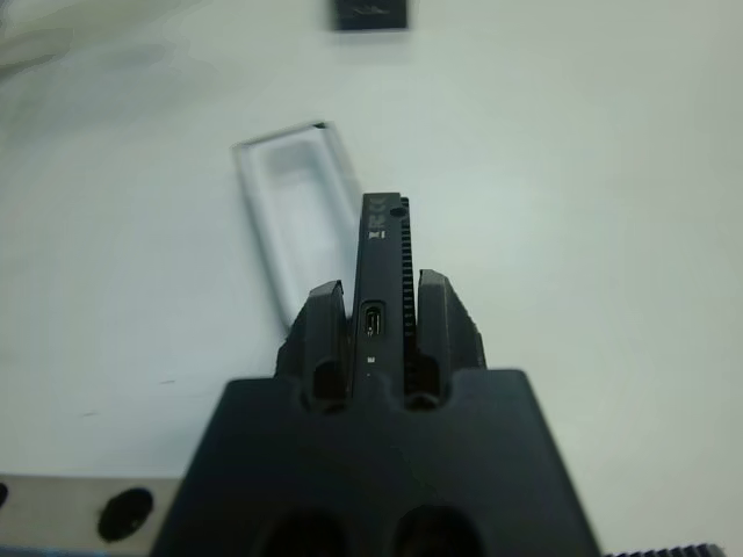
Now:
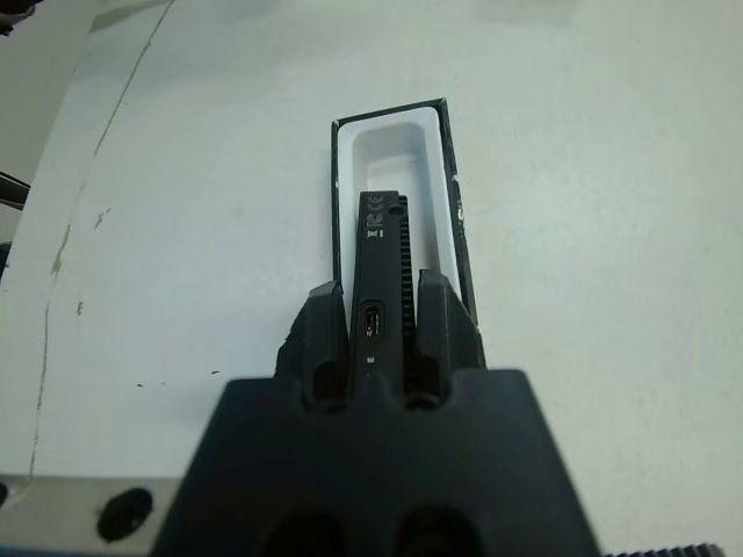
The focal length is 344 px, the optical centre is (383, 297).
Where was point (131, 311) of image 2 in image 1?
[65, 349]
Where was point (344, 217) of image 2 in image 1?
[264, 219]
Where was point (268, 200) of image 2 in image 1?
[188, 223]
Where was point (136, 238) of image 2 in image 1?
[56, 281]
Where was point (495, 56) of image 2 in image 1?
[357, 90]
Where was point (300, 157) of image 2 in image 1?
[210, 184]
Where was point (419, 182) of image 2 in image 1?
[321, 193]
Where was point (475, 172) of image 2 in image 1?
[361, 175]
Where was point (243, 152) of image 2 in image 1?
[154, 187]
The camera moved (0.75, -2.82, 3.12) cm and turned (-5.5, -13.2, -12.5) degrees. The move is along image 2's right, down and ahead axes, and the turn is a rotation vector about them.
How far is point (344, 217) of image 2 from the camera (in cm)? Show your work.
In image 1: (264, 219)
Lens distortion: small
Corrected for the turn = (264, 219) rotated by (5.5, 13.2, 12.5) degrees = (367, 173)
Parallax in y = 173 - 217 = -44 px
Pixels from centre = 173 - 297 = -124 px
Depth = (focal length · move down - pixels from centre · move ahead) / parallax = (344 · (-2.82) - (-124) · 3.12) / (-44) = (-970.08 - (-386.88)) / (-44) = -583.2 / (-44) = 13.3 cm
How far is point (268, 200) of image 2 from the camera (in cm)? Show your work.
In image 1: (188, 223)
Lens distortion: small
Corrected for the turn = (188, 223) rotated by (5.5, 13.2, 12.5) degrees = (300, 166)
Parallax in y = 166 - 200 = -34 px
Pixels from centre = 166 - 297 = -131 px
Depth = (focal length · move down - pixels from centre · move ahead) / parallax = (344 · (-2.82) - (-131) · 3.12) / (-34) = (-970.08 - (-408.72)) / (-34) = -561.36 / (-34) = 16.5 cm
